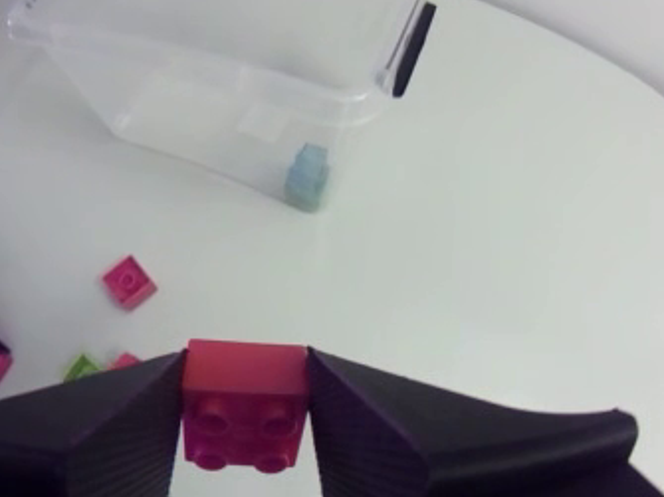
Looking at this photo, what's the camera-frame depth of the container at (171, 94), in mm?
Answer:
roughly 275 mm
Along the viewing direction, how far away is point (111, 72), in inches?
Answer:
roughly 10.7 in
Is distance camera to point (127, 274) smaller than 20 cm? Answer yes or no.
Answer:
no
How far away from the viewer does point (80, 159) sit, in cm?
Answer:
roughly 39.1 cm
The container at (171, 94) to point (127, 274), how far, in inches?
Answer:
roughly 5.8 in
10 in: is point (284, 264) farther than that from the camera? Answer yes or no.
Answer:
yes
